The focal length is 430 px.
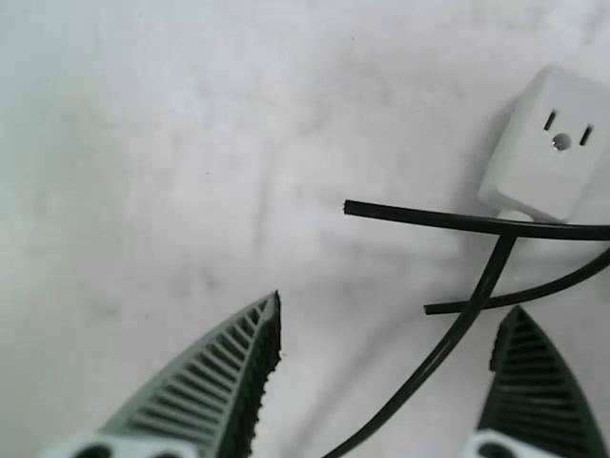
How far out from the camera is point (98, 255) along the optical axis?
159mm

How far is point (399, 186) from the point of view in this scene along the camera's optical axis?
0.15 meters

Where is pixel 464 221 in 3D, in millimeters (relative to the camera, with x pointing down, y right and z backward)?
(-1, 50, -128)

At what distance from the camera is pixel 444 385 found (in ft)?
0.47

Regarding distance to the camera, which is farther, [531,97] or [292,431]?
[292,431]

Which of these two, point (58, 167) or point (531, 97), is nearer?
point (531, 97)

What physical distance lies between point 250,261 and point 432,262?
0.204ft

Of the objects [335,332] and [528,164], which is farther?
[335,332]

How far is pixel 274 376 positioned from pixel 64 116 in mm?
122

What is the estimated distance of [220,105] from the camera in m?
0.15

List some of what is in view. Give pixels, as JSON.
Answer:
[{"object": "black cord", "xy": [457, 334]}]

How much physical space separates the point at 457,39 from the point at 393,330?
10.0 centimetres

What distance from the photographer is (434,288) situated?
14.5 cm

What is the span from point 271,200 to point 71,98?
8.4 cm

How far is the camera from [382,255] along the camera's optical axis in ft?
0.48

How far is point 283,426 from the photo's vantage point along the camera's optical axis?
0.15 m

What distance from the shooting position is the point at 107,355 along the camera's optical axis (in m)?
0.16

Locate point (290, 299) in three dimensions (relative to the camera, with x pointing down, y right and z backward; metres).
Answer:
(0.026, -0.002, -0.151)
